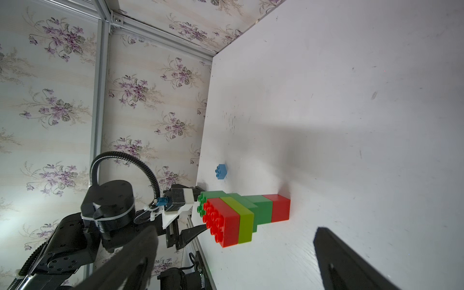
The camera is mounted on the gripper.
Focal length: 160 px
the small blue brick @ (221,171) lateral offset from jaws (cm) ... 4.0 to the left
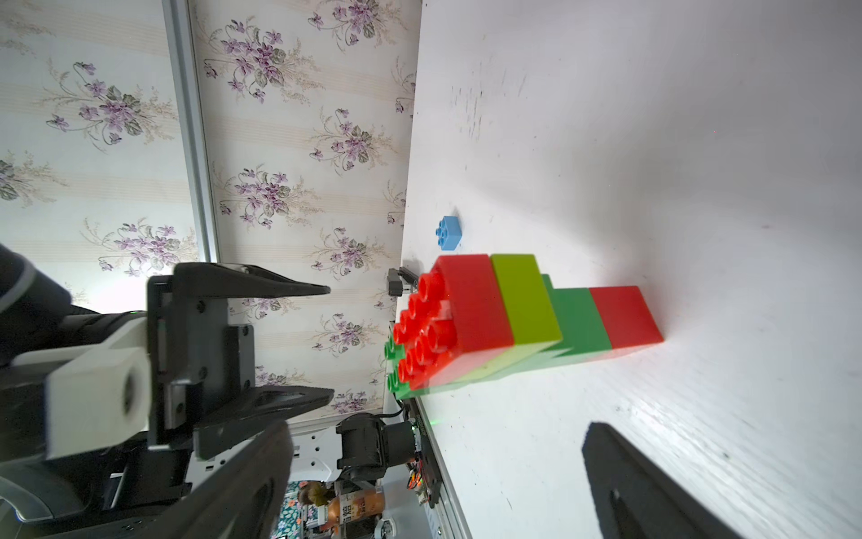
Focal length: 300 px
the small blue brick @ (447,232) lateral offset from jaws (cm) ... 1.4 to the right
